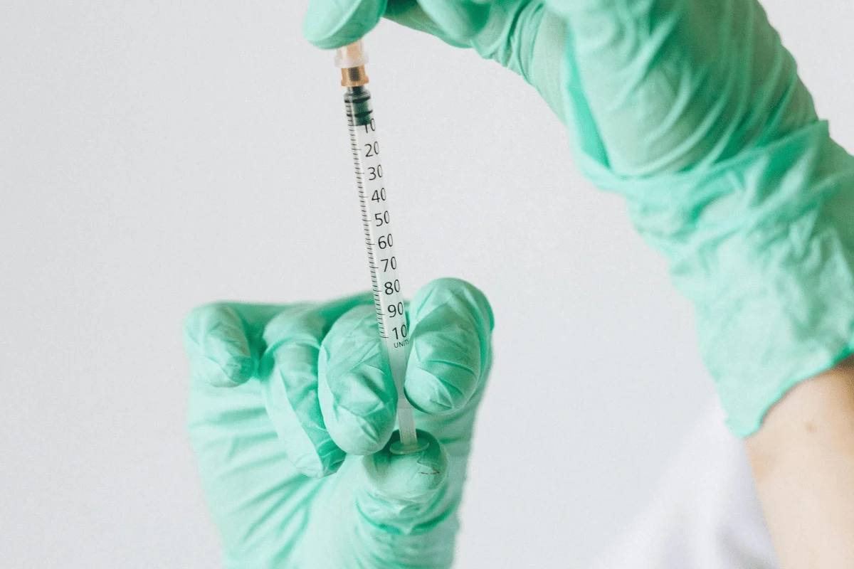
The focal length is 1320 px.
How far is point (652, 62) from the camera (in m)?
0.243
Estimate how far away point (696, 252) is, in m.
0.257
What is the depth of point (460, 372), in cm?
30.8
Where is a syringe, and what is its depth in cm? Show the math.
Location: (379, 235)
Edge pixels: (351, 43), (410, 449)
Span in the image = √((410 − 351)² + (449 − 43)²) = 410 px
True span ≈ 9.8 cm
Depth = focal length × true span ÷ span in the image = 1320 × 9.8 ÷ 410 = 31.6 cm
